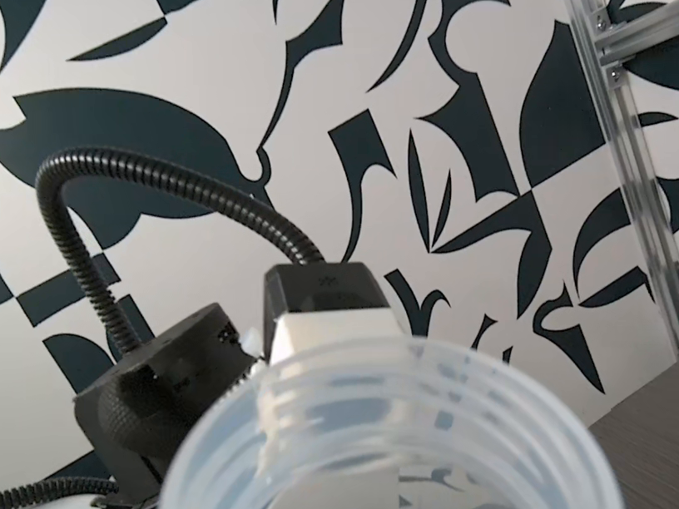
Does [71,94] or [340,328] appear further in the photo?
[71,94]

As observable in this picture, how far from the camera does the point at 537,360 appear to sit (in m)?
0.743

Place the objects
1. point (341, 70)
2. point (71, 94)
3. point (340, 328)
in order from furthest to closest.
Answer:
1. point (341, 70)
2. point (71, 94)
3. point (340, 328)

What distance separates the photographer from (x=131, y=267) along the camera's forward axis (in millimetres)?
632

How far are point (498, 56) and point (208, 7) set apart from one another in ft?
1.118

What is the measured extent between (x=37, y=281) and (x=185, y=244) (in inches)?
5.85

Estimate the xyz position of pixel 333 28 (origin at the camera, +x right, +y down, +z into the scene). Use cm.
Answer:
(-0.3, -23.2, 66.1)

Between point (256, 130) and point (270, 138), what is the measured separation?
1.6 centimetres

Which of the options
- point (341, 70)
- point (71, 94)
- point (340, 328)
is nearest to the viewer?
point (340, 328)

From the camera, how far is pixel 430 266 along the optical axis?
70.2 cm

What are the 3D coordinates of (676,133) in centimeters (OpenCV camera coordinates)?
(42.5, -14.0, 68.0)

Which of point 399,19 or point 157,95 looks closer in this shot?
point 157,95

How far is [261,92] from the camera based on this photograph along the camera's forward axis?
649mm

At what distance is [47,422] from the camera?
24.61 inches

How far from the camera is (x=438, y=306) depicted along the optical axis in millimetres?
709

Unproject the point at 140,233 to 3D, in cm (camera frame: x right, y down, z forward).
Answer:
(-21.0, -1.7, 63.2)

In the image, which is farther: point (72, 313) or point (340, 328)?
point (72, 313)

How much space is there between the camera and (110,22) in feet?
2.023

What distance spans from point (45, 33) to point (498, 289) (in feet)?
1.851

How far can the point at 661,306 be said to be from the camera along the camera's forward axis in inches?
30.15

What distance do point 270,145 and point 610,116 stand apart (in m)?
0.444

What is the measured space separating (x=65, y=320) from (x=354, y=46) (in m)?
0.422

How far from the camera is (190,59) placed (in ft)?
2.076
